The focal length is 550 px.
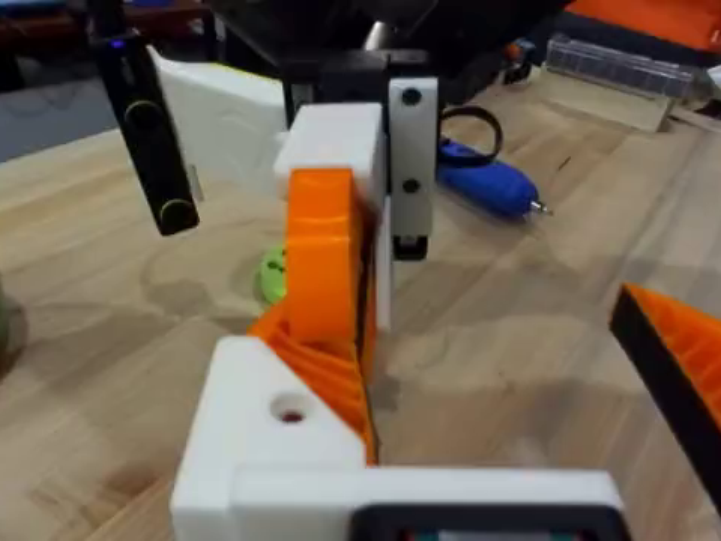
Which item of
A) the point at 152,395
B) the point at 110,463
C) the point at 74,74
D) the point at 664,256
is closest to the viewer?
the point at 110,463

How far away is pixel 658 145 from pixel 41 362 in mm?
760

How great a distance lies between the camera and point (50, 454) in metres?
0.308

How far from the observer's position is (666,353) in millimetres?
141

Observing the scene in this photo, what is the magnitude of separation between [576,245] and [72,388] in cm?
44.1

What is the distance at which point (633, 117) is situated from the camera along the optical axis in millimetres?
775

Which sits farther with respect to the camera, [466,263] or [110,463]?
[466,263]

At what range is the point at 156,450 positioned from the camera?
0.316 meters

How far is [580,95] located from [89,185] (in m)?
0.666

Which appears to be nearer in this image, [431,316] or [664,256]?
[431,316]

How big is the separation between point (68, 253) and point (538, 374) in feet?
1.260

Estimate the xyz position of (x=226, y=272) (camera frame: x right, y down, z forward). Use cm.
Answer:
(-11.0, 0.2, 44.8)

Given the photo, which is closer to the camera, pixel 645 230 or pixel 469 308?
pixel 469 308

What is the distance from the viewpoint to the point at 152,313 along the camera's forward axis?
40.5 cm

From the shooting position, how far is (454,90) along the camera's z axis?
0.775m

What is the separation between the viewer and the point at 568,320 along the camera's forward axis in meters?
0.439

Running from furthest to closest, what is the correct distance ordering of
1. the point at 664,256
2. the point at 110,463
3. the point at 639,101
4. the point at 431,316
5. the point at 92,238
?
1. the point at 639,101
2. the point at 664,256
3. the point at 92,238
4. the point at 431,316
5. the point at 110,463

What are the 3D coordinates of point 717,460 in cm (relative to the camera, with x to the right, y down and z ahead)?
(7.8, 4.1, 11.8)

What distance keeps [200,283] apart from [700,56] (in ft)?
2.319

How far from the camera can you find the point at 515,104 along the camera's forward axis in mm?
820

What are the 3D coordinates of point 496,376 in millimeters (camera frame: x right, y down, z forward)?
(96, 75, 384)

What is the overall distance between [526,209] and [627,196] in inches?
6.50

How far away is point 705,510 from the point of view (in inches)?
12.44
